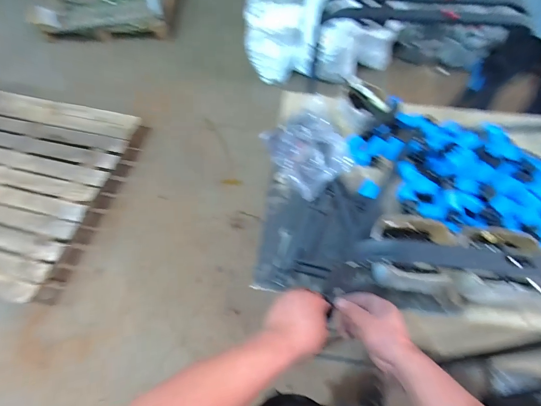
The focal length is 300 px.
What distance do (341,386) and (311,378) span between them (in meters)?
0.12

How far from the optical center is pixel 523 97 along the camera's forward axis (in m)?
1.92

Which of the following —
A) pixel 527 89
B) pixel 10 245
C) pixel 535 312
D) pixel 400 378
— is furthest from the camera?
pixel 527 89

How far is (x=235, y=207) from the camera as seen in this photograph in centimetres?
158.1

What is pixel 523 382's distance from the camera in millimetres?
1124

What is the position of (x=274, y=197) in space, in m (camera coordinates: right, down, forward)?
(0.011, -0.013, 0.791)

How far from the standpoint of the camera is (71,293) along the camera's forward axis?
1425 mm

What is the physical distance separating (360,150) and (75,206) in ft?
4.84

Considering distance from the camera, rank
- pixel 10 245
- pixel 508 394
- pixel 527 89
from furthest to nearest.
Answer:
pixel 527 89 > pixel 10 245 > pixel 508 394

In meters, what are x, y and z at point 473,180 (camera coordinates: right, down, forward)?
(0.515, -0.057, 0.760)

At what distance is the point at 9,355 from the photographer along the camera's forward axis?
1317 millimetres

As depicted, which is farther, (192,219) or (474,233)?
(192,219)

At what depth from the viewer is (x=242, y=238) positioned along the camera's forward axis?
5.109 ft

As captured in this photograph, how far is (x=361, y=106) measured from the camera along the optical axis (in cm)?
87.3

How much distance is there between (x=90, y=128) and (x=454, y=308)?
2.06 m

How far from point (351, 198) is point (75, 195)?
151.2 centimetres

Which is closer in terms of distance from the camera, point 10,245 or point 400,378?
point 400,378

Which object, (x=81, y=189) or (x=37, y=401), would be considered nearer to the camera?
(x=37, y=401)

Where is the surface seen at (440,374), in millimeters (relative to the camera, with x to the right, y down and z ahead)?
(229, 230, 403)

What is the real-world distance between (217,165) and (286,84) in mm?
1040

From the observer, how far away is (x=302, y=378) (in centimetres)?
124.4

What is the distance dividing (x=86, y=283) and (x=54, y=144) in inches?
36.18

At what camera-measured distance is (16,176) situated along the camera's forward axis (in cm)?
168.3
